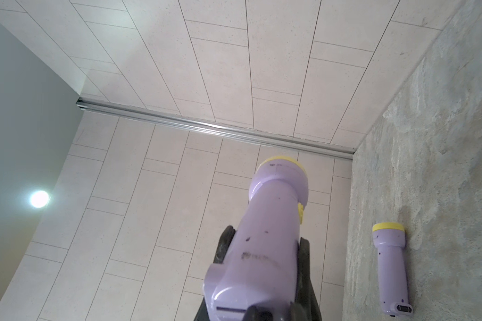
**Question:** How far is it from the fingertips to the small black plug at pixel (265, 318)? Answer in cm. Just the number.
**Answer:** 0.3

